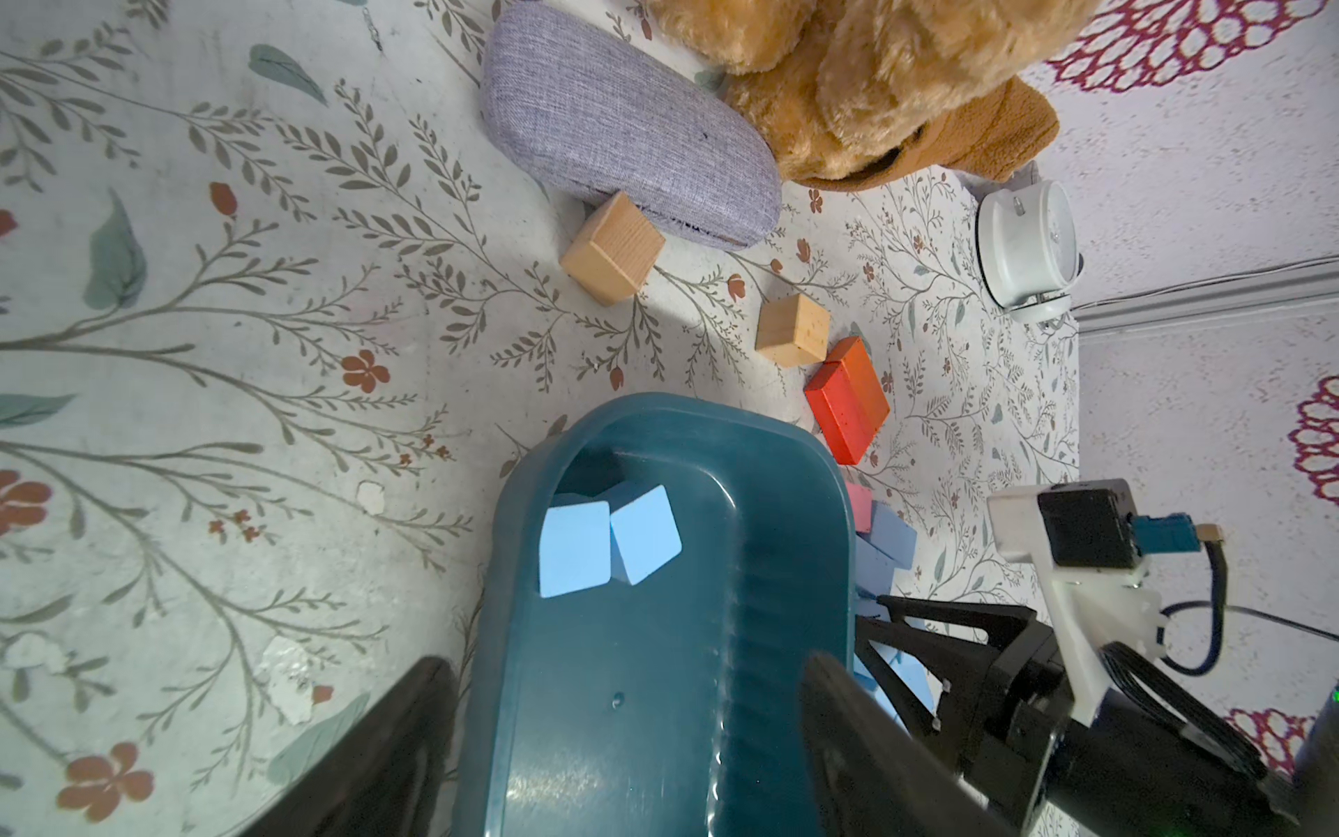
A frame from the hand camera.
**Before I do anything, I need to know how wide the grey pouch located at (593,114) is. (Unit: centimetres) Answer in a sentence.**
To fit around the grey pouch located at (593,114), the fingers should spread 6.2 cm.

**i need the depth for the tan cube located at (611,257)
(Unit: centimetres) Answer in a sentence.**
Looking through the camera, the tan cube located at (611,257) is about 19.4 cm away.

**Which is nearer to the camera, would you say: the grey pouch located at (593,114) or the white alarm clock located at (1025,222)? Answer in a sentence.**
Of the two, the grey pouch located at (593,114) and the white alarm clock located at (1025,222), the one nearest the camera is the grey pouch.

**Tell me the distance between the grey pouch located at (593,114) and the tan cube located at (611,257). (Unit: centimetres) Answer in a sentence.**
Taking depth into account, the grey pouch located at (593,114) and the tan cube located at (611,257) are 5.0 cm apart.

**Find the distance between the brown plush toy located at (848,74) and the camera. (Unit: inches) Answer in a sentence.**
Relative to the camera, the brown plush toy located at (848,74) sits at a depth of 7.8 in.

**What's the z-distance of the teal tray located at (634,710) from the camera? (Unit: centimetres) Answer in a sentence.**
From the viewpoint of this photo, the teal tray located at (634,710) is 21.3 cm away.

